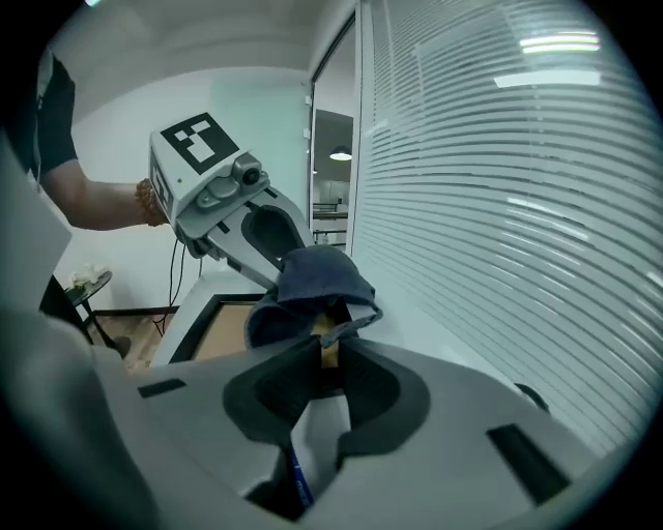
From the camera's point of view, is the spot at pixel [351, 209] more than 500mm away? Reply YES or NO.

YES

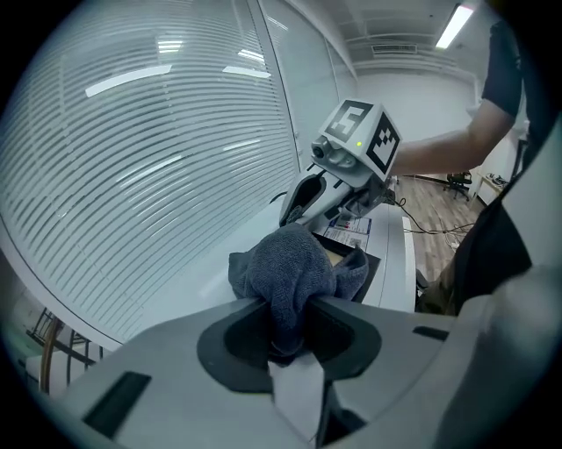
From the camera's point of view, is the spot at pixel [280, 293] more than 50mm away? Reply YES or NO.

YES

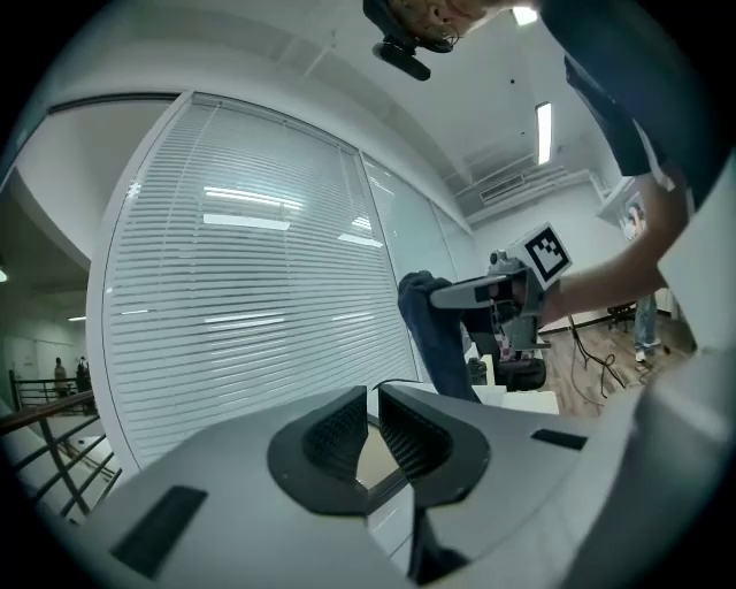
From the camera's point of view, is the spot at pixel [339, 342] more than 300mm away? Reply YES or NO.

YES

